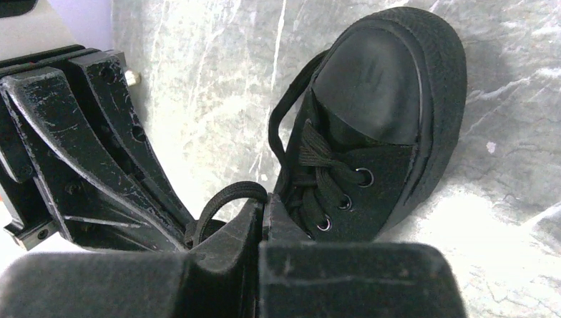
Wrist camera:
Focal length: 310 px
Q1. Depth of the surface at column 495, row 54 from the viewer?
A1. 13.5 cm

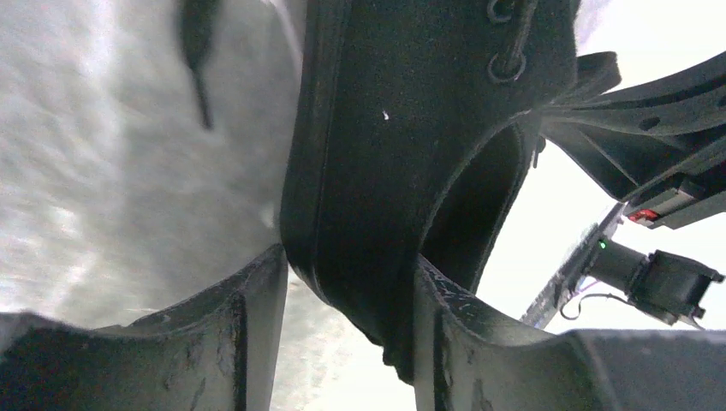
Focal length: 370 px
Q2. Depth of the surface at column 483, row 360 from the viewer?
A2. 5.5 cm

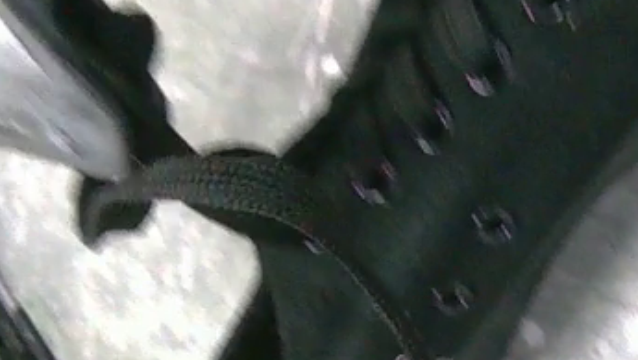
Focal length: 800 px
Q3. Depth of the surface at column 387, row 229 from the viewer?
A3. 16.0 cm

